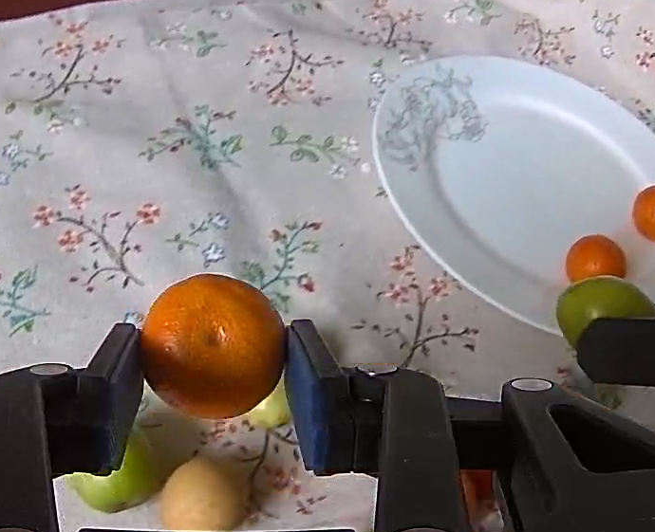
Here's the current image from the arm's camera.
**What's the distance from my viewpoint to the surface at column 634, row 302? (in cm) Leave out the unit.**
20.1

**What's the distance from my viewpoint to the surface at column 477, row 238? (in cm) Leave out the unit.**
33.5

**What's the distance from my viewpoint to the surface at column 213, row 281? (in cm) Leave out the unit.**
14.9

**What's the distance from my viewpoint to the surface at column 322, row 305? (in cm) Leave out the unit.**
29.7

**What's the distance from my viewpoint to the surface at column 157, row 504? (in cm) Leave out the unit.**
22.6

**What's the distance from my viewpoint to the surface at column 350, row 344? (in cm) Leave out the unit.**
28.7

